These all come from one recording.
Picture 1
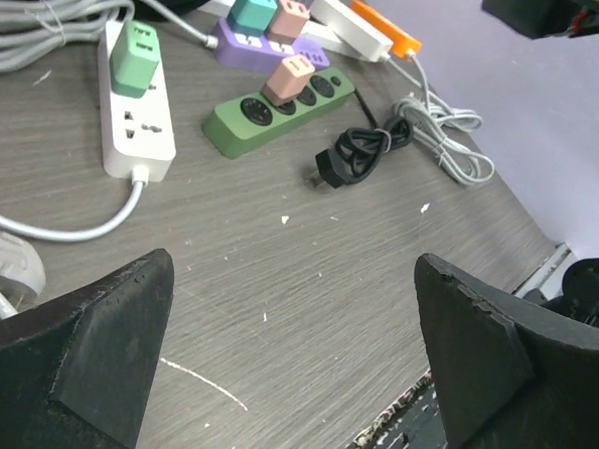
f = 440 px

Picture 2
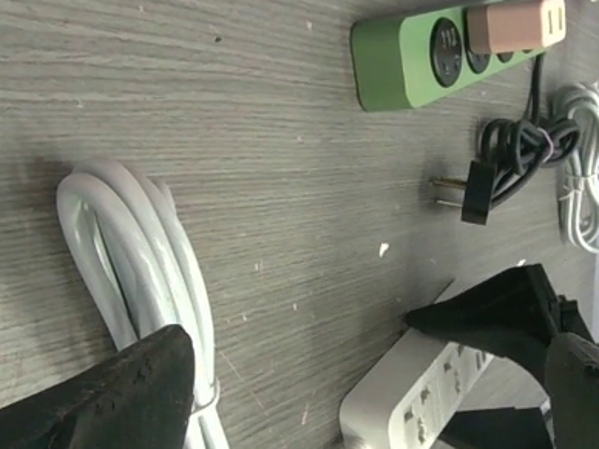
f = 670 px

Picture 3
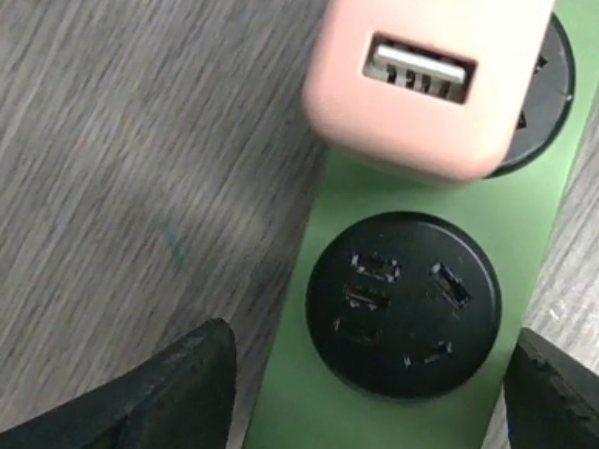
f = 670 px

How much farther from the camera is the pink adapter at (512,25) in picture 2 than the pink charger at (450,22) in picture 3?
28.9 centimetres
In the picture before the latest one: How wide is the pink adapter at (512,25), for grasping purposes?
approximately 2.7 centimetres
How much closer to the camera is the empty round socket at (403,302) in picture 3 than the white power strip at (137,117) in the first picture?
22.7 centimetres
